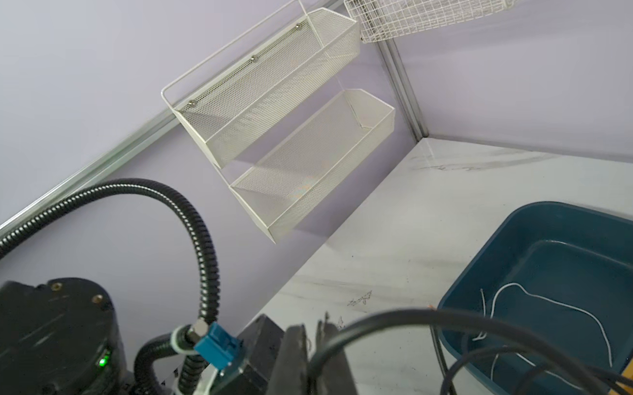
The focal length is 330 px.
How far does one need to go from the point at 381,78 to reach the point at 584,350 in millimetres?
605

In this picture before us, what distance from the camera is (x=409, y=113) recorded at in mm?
841

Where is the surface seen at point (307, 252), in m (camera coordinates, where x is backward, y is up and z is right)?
(-0.788, -0.116, -0.022)

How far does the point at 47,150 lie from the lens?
0.490 meters

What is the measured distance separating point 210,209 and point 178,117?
0.617ft

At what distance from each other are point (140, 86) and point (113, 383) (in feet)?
1.578

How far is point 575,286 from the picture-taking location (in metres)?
0.436

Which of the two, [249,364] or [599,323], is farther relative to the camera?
[599,323]

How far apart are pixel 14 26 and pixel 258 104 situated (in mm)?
361

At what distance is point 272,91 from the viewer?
0.483 metres

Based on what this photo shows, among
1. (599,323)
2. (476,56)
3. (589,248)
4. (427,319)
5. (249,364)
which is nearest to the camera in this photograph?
(427,319)

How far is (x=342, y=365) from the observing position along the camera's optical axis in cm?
8.1

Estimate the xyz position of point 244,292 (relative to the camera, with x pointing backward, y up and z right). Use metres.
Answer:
(-0.726, -0.186, -0.156)

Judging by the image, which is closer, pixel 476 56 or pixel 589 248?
pixel 589 248

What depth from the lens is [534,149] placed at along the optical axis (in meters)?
0.659

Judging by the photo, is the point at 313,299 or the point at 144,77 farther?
the point at 313,299

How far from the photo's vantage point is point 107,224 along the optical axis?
0.557m

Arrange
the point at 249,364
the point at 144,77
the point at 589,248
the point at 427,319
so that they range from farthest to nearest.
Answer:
1. the point at 144,77
2. the point at 589,248
3. the point at 249,364
4. the point at 427,319

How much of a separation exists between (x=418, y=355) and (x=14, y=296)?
45.4cm

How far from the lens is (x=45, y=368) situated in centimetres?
14.7

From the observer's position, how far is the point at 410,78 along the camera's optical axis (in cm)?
78.7

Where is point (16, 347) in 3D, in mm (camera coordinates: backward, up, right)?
(-150, -61, -133)

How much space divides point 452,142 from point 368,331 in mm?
760
